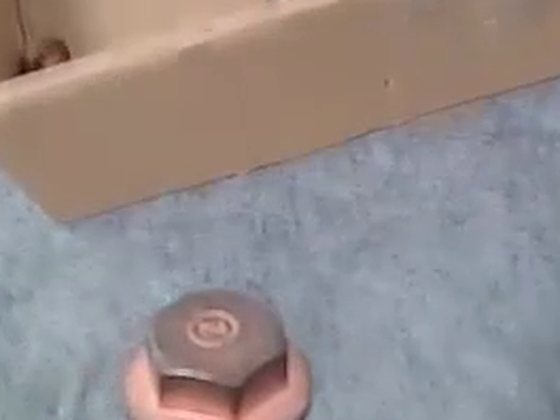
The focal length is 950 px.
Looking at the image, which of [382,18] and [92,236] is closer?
[382,18]

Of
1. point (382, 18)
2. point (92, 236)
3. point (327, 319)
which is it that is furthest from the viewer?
point (92, 236)

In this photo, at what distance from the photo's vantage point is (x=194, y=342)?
110mm

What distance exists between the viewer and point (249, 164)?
0.312 m

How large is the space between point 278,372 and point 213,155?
0.647 feet

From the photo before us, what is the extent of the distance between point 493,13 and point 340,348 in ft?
0.341

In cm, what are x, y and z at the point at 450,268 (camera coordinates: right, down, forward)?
(5.1, 1.7, 28.6)

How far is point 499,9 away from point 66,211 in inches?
5.83

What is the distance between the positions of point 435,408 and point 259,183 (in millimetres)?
94

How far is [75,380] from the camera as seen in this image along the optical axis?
0.293 meters

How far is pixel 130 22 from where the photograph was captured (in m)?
0.355

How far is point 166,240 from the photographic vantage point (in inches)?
12.21

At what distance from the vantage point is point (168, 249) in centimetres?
30.8

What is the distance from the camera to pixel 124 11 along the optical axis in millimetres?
358

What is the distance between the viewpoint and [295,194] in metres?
0.309

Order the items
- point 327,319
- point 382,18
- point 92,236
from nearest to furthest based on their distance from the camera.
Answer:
point 382,18
point 327,319
point 92,236

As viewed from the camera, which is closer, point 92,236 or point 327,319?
point 327,319

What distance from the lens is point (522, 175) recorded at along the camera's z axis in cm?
29.6

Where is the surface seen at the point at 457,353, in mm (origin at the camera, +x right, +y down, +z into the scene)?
(51, 41, 273)

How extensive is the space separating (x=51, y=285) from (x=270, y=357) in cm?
21.6

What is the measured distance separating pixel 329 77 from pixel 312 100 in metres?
0.010

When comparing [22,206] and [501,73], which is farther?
[22,206]

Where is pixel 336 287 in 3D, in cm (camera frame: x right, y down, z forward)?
(1.7, 2.4, 29.0)
